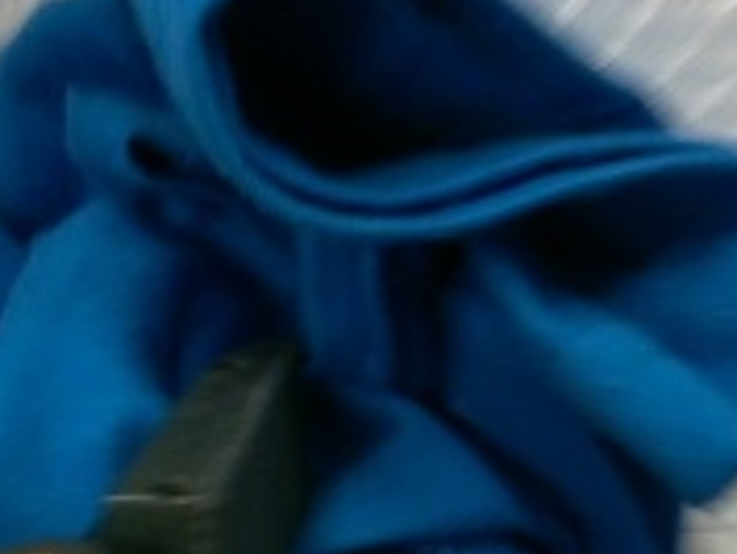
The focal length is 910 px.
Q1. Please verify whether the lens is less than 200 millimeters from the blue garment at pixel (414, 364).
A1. yep

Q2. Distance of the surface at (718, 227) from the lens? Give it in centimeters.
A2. Approximately 8.2 centimeters.

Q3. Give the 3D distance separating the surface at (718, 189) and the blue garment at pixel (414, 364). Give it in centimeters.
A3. I'd say 3.4 centimeters.

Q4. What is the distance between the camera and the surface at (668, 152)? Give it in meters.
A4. About 0.079 meters.

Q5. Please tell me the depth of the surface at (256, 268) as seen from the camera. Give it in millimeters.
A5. Depth: 103 millimeters.

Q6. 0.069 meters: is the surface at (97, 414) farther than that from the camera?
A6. yep

